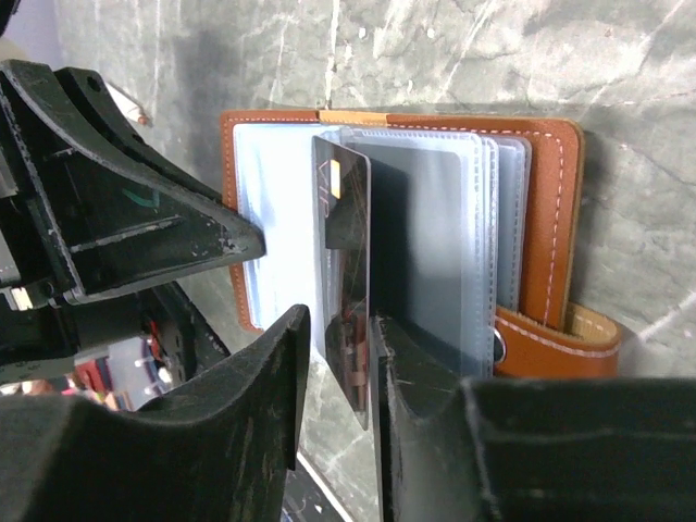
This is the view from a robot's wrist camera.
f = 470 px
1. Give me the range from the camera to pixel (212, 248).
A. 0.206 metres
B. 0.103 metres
A
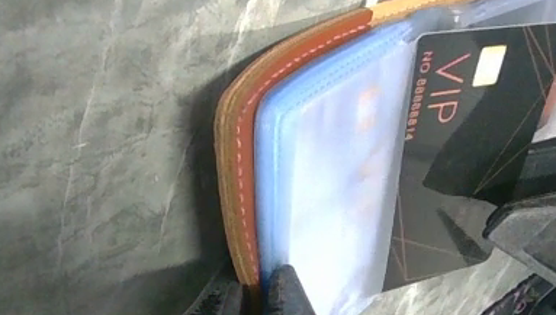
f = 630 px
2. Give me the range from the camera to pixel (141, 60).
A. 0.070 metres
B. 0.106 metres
B
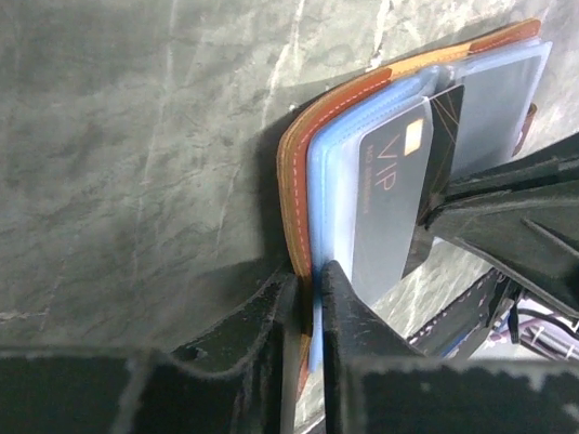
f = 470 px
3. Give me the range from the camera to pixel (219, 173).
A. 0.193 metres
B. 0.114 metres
B
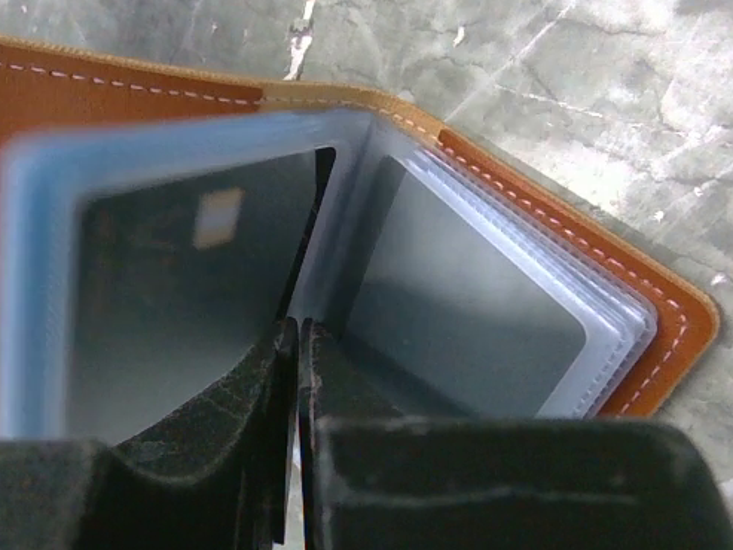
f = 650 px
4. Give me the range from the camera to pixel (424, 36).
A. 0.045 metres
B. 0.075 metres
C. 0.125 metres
C
